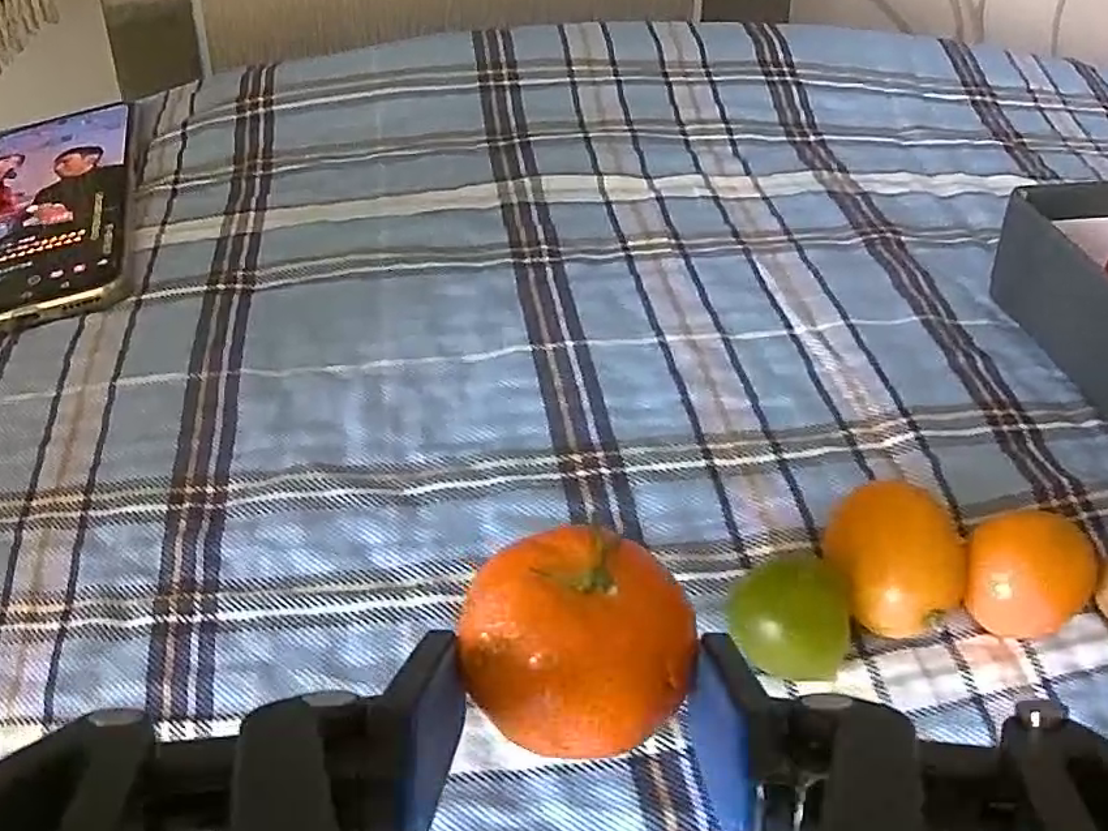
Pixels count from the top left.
If the phone @ <41, 222> gets towed away from the middle of the image, which side goes first, right or left? left
Dragging both straight at the camera, does the green fruit @ <789, 615> reach it before the phone @ <41, 222>? yes
Splitting the photo down the middle, which half would be wrong to throw away if the green fruit @ <789, 615> is needed, right or left? right
If the orange tangerine @ <578, 639> were put where the green fruit @ <789, 615> is and the green fruit @ <789, 615> where the orange tangerine @ <578, 639> is, would the green fruit @ <789, 615> be moving away from the camera? no
If a sheet were pulled sideways across the picture so it covered the orange tangerine @ <578, 639> before the green fruit @ <789, 615>, which side would it come from, right or left? left
Once the picture is rotated 180 degrees, which would have the larger top-origin y pixel value, the orange tangerine @ <578, 639> or the phone @ <41, 222>? the phone
